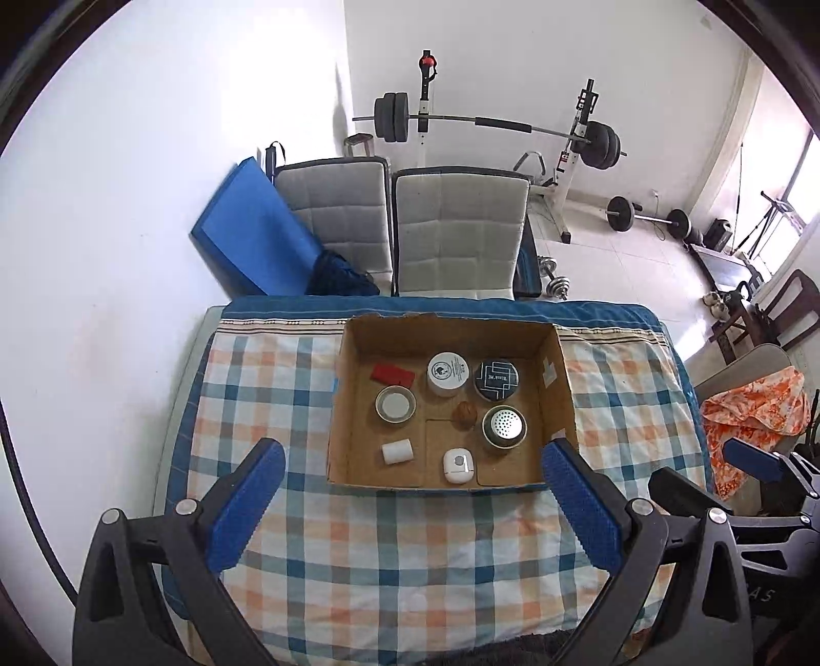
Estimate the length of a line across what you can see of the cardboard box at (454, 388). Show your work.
Physical span ≈ 26.7 cm
Endpoints: (450, 489), (457, 318)
Span in the image = √((457 − 450)² + (489 − 318)²) = 171 px
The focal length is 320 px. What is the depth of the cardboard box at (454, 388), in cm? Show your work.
Depth = focal length × physical span / span in the image = 320 × 26.7 / 171 = 50.0 cm
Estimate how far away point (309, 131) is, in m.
1.109
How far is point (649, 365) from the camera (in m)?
0.538
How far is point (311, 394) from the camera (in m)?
0.527
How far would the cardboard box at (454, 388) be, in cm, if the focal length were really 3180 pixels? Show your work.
Depth = focal length × physical span / span in the image = 3180 × 26.7 / 171 = 496.5 cm
